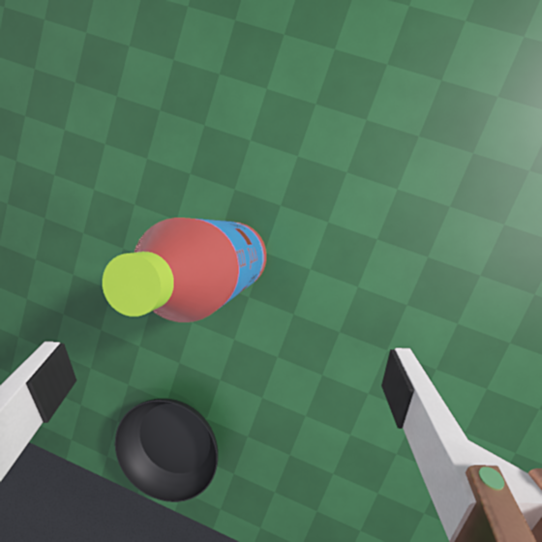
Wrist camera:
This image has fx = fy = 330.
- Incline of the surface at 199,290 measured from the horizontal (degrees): 60°
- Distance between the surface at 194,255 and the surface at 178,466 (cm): 29.7 cm
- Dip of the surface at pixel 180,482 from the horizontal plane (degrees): 47°
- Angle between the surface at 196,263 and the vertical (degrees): 30°
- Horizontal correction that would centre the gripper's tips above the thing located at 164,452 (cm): 22.3 cm
